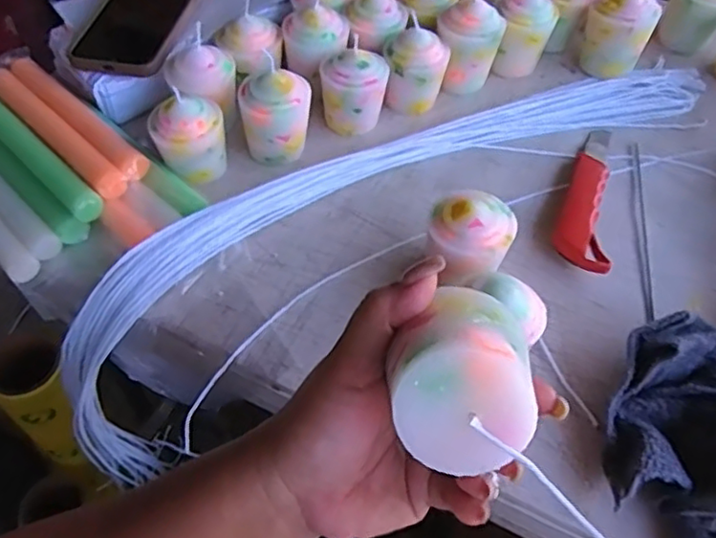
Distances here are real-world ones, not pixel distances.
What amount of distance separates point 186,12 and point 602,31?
37.6 centimetres

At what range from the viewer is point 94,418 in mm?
480

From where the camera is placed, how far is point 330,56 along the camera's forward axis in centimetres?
51.8

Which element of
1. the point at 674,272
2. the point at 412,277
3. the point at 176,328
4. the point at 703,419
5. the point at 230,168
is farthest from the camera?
the point at 230,168

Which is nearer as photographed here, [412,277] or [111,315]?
[412,277]

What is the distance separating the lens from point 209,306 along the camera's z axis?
438mm

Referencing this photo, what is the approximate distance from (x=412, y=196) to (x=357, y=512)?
0.980 ft

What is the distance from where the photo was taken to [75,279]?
0.446 meters

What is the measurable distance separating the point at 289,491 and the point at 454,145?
14.59 inches

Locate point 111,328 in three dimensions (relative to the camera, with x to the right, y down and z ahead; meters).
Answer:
(-0.176, 0.043, 0.430)

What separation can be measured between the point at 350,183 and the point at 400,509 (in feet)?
0.956

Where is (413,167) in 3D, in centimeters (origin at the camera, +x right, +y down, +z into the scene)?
(4.7, -8.7, 52.8)

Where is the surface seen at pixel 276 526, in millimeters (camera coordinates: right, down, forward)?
(-35, 111, 264)

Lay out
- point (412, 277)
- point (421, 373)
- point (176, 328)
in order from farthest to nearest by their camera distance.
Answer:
point (176, 328) → point (412, 277) → point (421, 373)

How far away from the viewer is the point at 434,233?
42.0cm

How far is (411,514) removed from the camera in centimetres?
27.5

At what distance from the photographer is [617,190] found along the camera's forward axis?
0.518 metres

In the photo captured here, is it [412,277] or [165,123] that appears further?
[165,123]

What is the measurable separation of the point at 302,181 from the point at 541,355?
0.709ft

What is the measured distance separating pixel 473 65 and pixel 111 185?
329 mm

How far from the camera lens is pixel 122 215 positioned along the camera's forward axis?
0.461 metres

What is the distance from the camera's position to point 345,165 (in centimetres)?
50.2

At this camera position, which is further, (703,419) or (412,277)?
(703,419)
